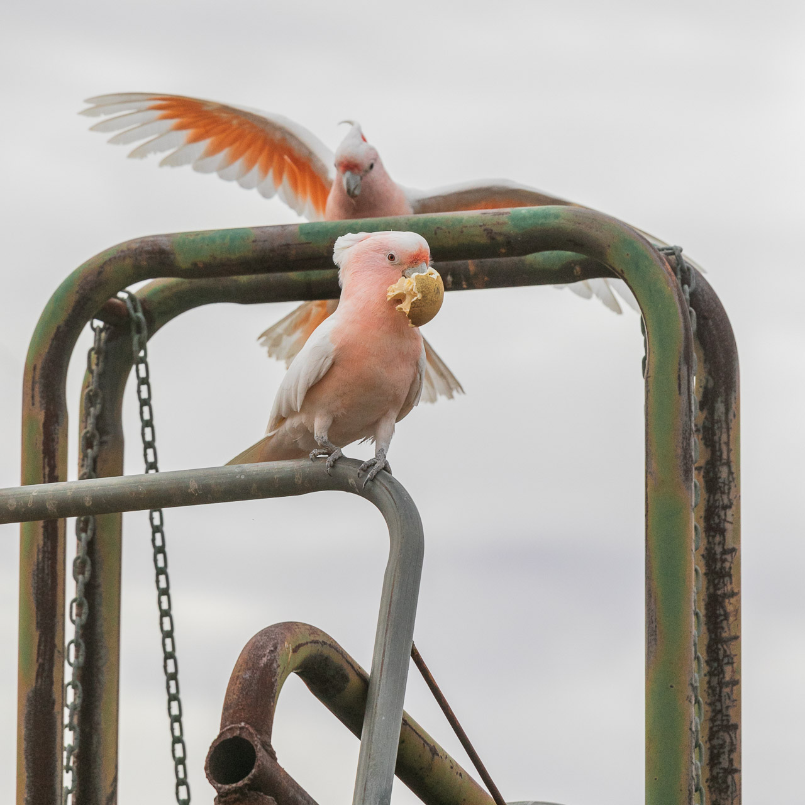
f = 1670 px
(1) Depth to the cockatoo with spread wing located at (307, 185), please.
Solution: I'd estimate 191.2 cm.
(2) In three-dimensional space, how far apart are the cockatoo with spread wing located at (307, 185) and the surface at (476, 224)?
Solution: Around 75.3 cm.
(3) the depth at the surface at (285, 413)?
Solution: About 120.8 cm.
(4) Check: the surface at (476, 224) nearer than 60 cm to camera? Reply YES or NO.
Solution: NO
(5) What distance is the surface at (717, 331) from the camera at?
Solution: About 125.3 cm.
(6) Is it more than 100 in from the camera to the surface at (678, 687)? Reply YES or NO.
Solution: NO
